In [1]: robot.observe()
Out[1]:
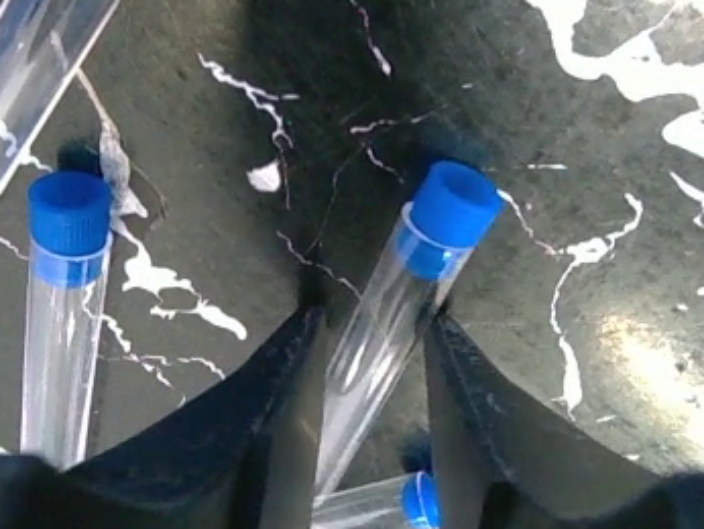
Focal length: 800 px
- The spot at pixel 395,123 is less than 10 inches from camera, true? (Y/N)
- Y
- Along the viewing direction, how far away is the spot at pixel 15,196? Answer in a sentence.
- The distance between the camera and the spot at pixel 15,196 comes out to 5.4 inches.
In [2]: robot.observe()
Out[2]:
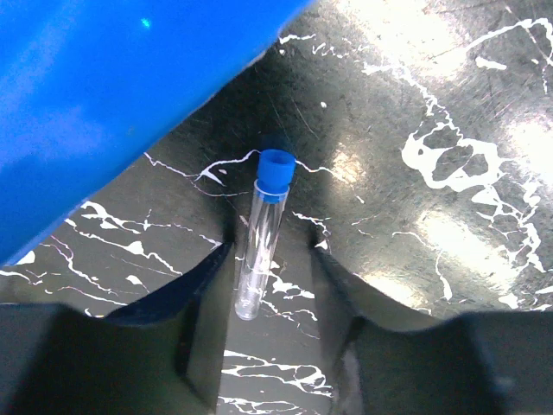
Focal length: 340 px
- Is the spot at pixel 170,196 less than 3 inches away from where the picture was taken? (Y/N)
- N
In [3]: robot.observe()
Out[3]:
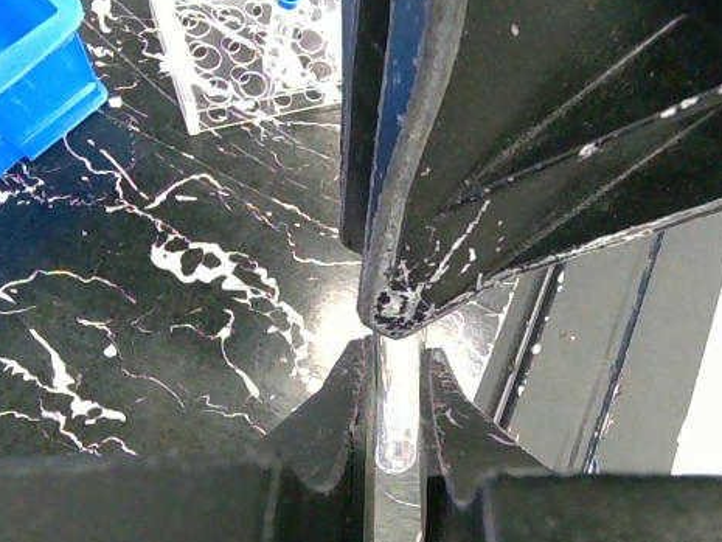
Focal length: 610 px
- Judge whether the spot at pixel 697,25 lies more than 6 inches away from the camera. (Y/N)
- N
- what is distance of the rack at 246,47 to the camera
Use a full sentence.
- From the lens, the rack at 246,47 is about 14.4 inches away.
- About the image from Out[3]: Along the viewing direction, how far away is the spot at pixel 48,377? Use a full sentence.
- The range from the camera to the spot at pixel 48,377 is 12.5 inches.
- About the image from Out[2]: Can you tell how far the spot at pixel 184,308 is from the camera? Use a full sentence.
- The distance between the lens and the spot at pixel 184,308 is 3.0 inches.
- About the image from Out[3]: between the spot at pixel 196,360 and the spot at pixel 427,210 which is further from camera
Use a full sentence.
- Comparing the spot at pixel 427,210 and the spot at pixel 196,360, the more distant object is the spot at pixel 196,360.
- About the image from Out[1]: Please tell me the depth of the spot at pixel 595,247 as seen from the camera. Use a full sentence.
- The estimated depth of the spot at pixel 595,247 from the camera is 5.5 inches.
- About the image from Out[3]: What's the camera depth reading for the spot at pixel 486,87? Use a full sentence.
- The camera is separated from the spot at pixel 486,87 by 3.2 inches.
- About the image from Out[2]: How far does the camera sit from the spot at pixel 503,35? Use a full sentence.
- The z-distance from the camera to the spot at pixel 503,35 is 4.0 inches.
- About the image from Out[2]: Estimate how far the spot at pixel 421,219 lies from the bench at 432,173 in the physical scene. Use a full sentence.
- The estimated distance from the spot at pixel 421,219 to the bench at 432,173 is 0.9 inches.
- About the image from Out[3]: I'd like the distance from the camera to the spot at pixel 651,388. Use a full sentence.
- From the lens, the spot at pixel 651,388 is about 15.1 inches away.
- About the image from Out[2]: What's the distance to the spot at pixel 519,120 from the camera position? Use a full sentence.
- The photo places the spot at pixel 519,120 at a depth of 4.7 inches.
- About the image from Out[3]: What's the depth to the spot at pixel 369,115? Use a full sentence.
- Measured from the camera, the spot at pixel 369,115 is 4.4 inches away.
